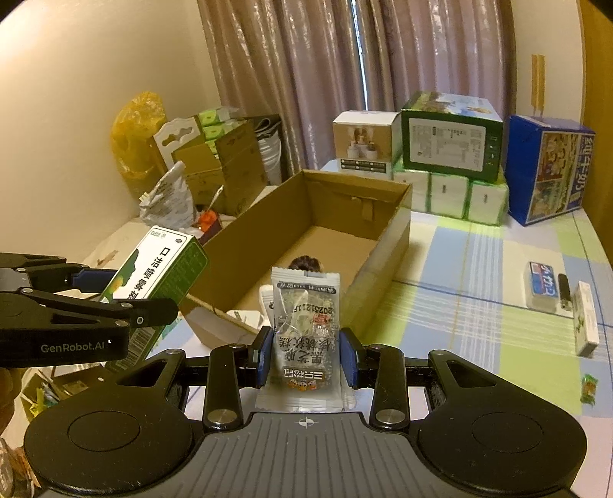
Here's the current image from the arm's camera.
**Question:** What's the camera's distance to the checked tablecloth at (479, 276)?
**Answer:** ~42.7 cm

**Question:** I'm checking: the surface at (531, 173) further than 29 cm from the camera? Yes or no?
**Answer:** yes

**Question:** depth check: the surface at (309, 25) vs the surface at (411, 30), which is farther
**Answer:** the surface at (309, 25)

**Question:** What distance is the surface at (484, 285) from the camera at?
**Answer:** ~41.0 cm

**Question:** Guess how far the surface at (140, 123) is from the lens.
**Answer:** ~119.0 cm

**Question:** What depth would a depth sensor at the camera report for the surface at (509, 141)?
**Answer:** ~45.2 cm

